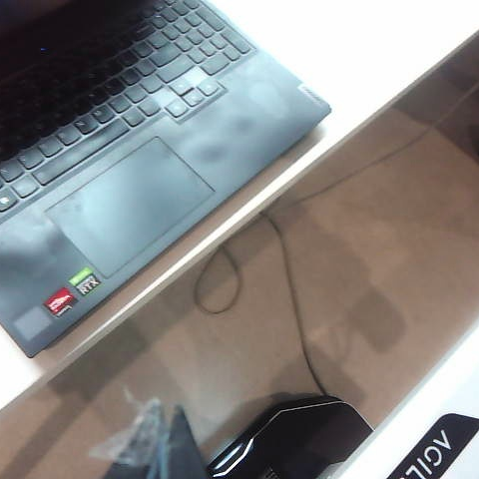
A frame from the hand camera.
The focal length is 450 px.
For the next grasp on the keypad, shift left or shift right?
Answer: left
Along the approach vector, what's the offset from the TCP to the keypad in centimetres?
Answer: 34.4 cm
